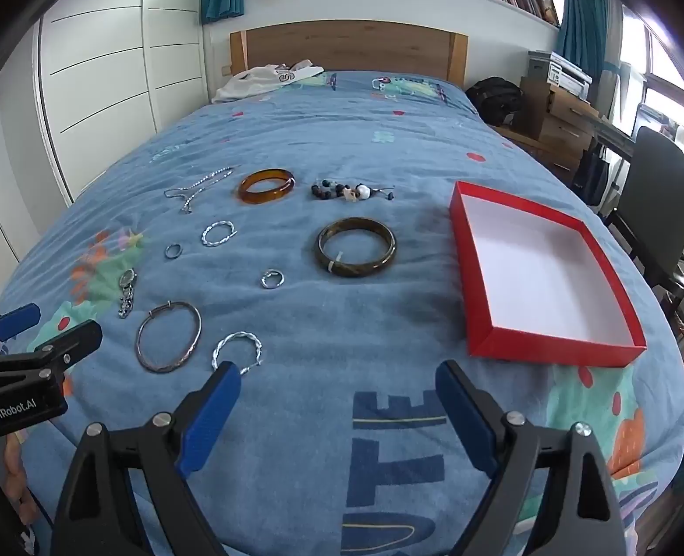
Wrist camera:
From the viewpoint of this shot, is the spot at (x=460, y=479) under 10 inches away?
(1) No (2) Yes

(2)

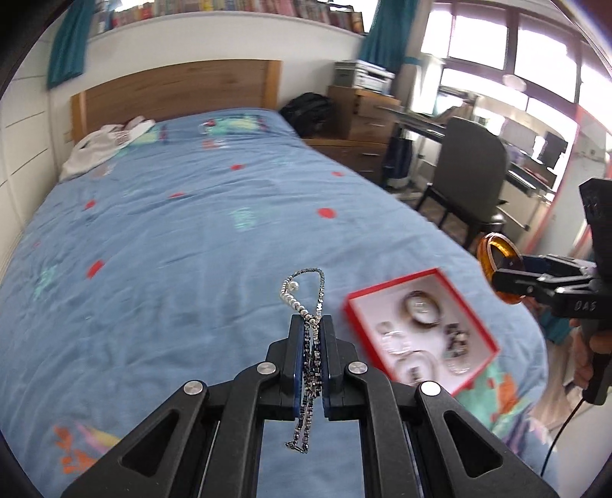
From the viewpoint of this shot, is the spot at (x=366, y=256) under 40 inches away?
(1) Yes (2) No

(1)

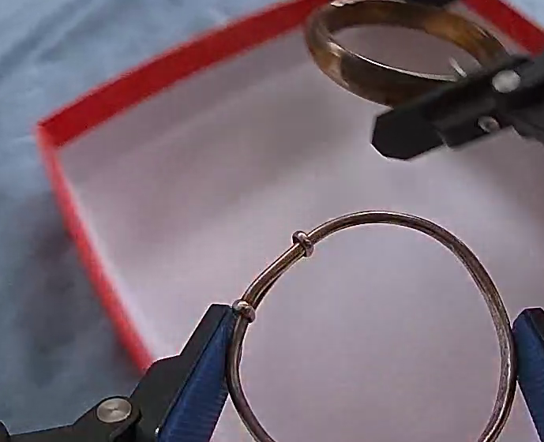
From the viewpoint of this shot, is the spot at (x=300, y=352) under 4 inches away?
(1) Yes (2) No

(2)

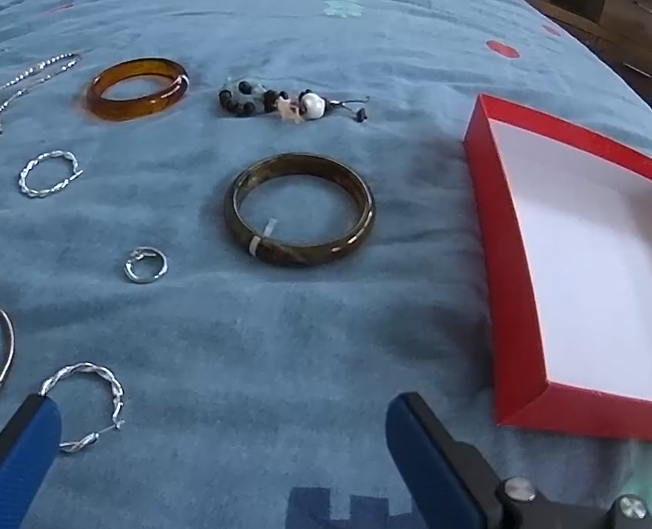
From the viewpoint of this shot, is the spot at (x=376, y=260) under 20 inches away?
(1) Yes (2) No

(1)

